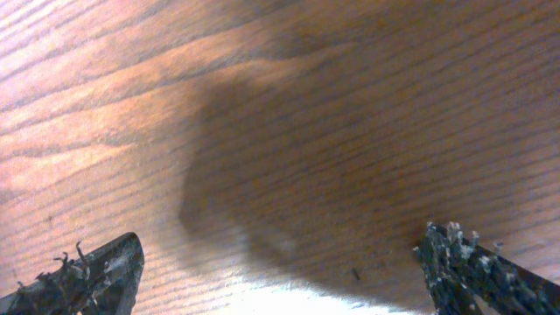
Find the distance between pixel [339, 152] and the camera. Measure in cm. Roughly 10.5 cm.
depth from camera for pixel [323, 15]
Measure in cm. The camera is 10.7 cm from pixel [323, 15].
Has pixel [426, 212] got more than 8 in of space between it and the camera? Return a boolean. False
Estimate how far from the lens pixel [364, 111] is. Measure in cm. Approximately 10.3 cm.
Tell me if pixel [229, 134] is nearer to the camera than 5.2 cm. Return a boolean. False
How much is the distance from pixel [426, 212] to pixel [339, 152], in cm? That's roughly 3.6 cm.
